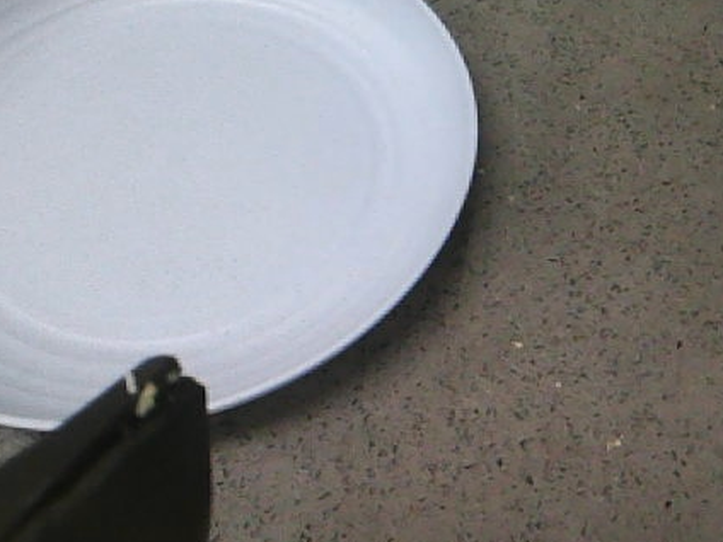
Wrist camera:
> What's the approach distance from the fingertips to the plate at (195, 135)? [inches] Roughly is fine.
8 inches.
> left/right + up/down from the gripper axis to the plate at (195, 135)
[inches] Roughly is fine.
Left: 4 inches; down: 1 inch.
